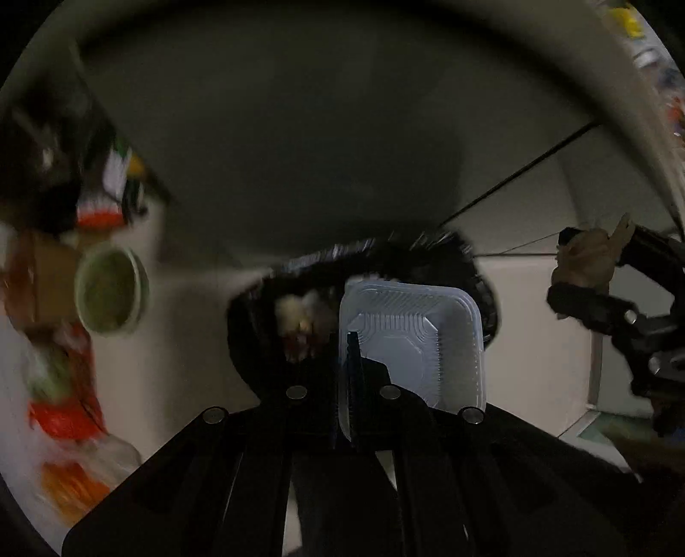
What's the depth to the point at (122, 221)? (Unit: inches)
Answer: About 23.8 in.
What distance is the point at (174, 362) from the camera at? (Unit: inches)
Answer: The point at (174, 362) sits about 26.0 in away.
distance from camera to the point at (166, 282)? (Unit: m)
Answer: 0.692 m, roughly.
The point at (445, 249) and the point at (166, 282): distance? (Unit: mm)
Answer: About 780 mm, straight-line.
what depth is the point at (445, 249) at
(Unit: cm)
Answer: Roughly 47.0 cm from the viewpoint.
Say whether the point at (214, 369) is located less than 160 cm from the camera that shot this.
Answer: Yes
